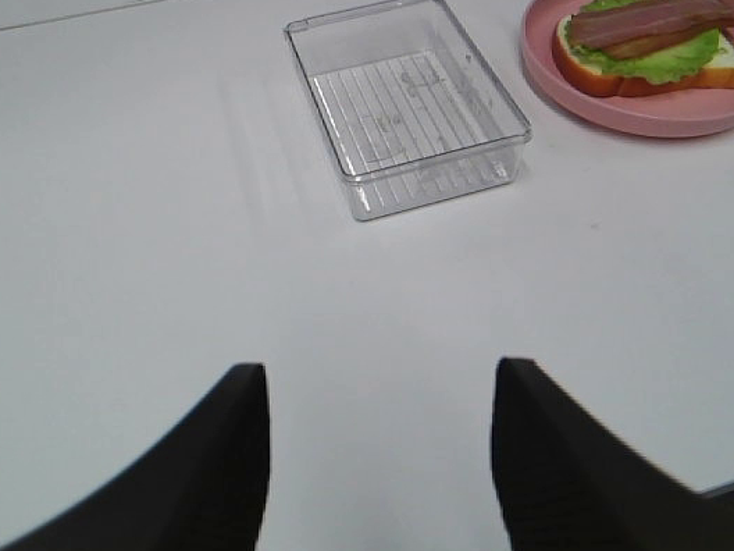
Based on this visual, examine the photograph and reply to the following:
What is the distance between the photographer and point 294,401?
0.40 m

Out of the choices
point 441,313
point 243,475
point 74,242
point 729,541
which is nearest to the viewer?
point 729,541

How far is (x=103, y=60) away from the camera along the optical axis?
0.61m

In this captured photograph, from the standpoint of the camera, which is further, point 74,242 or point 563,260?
point 74,242

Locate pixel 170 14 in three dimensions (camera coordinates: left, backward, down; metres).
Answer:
(0.188, -0.646, -0.249)

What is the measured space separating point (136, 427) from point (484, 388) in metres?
0.20

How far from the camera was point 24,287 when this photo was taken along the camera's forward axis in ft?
1.50

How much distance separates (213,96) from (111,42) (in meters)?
0.13

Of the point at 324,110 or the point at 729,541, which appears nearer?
the point at 729,541

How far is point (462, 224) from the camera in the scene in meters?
0.47

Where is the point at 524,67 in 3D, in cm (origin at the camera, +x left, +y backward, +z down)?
(-13.4, -57.0, -17.6)

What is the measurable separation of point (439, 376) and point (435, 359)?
1.1 cm

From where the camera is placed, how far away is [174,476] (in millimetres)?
83

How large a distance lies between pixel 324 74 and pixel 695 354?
36.1cm

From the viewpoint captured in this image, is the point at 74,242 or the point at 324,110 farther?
the point at 324,110

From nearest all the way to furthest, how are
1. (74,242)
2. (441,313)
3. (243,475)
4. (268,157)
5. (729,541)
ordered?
(729,541) → (243,475) → (441,313) → (74,242) → (268,157)

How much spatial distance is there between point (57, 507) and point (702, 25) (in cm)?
55.4

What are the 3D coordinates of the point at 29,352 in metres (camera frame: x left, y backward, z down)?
(0.204, -0.427, 0.046)

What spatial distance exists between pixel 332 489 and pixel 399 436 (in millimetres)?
45

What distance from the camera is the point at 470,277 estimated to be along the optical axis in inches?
17.37

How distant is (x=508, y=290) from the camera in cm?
43.3

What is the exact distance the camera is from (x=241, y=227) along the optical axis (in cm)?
47.8

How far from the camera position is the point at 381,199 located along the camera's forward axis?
0.47 metres
